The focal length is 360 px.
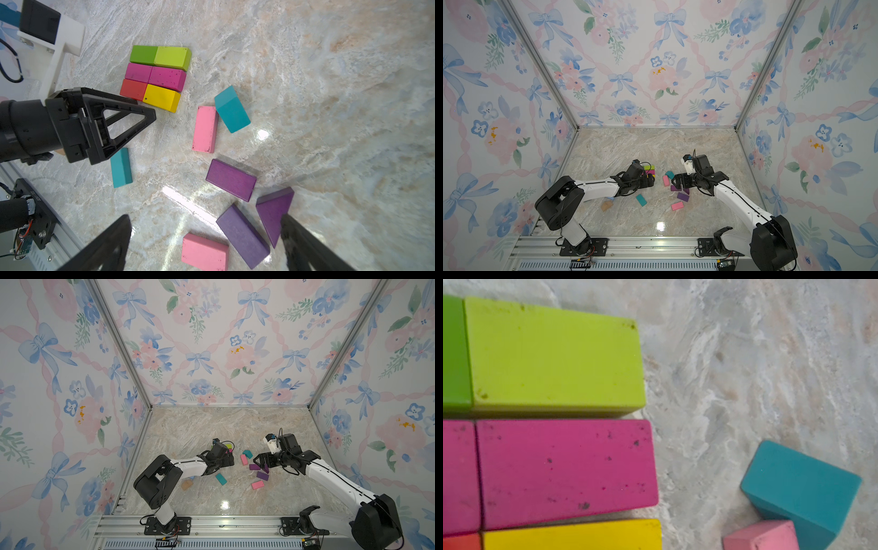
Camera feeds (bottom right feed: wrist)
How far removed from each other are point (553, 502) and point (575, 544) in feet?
0.045

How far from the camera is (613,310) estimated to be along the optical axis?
148mm

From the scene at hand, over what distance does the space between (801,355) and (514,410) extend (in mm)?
169

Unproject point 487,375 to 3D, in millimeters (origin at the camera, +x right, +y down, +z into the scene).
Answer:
(-48, -11, 95)

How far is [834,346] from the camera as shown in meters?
0.246

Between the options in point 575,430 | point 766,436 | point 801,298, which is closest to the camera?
point 575,430

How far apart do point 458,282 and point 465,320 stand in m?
0.024

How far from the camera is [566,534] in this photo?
99mm

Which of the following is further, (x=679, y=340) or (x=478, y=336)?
(x=679, y=340)

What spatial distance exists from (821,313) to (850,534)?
11.7cm

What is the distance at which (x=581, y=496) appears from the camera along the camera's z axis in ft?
0.346

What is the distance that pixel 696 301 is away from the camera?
180mm

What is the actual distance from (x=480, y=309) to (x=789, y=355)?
0.542 ft

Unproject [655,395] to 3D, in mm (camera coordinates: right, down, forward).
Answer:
(-4, -6, 153)

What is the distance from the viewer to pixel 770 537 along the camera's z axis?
6.17 inches

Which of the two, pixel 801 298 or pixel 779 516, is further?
pixel 801 298

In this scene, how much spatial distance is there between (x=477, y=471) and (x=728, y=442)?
117mm

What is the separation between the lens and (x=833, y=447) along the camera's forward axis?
0.743 ft

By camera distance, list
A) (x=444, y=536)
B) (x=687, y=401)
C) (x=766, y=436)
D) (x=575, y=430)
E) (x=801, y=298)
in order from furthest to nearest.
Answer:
(x=801, y=298), (x=766, y=436), (x=687, y=401), (x=575, y=430), (x=444, y=536)

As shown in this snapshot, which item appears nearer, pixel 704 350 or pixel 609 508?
pixel 609 508

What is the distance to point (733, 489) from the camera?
17.1cm

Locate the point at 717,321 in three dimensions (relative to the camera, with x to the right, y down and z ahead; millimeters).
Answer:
(23, -39, 186)

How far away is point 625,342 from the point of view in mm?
129
